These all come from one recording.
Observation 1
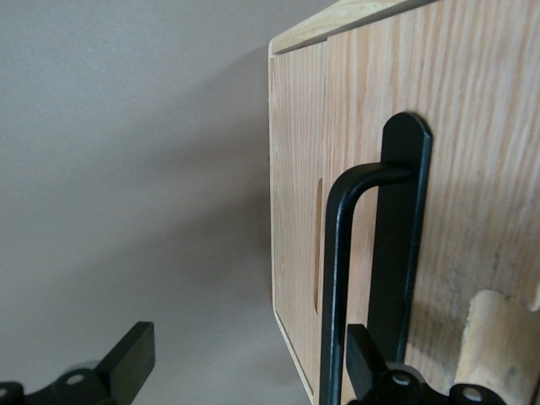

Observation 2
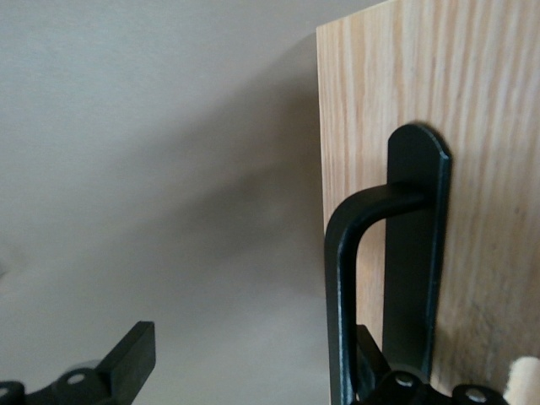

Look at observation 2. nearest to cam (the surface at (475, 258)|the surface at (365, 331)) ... the surface at (475, 258)
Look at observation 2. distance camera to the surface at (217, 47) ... 30.3cm
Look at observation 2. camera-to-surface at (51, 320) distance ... 34.8cm
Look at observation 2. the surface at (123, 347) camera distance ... 12.3cm
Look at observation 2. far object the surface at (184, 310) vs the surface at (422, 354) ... the surface at (184, 310)
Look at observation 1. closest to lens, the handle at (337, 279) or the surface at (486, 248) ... the surface at (486, 248)
